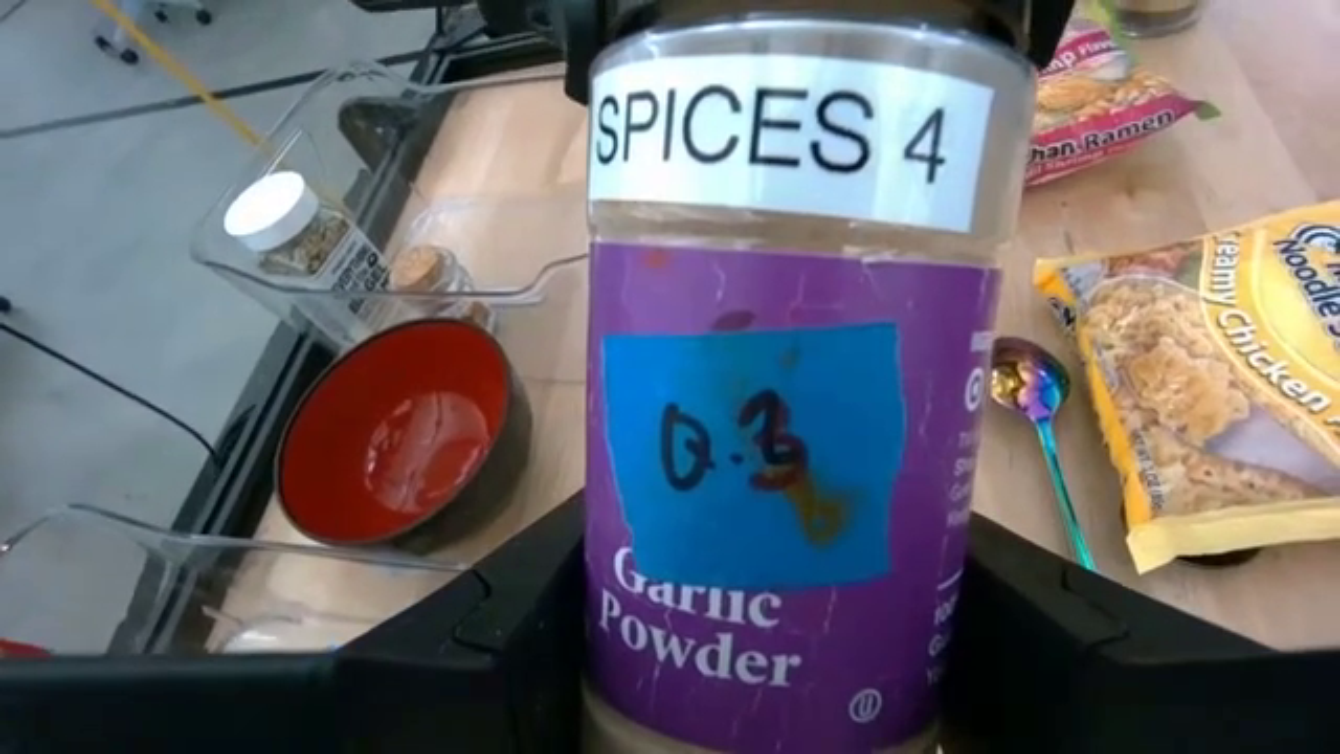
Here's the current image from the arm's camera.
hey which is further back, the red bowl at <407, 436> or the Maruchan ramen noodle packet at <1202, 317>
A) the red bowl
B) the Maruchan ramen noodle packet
A) the red bowl

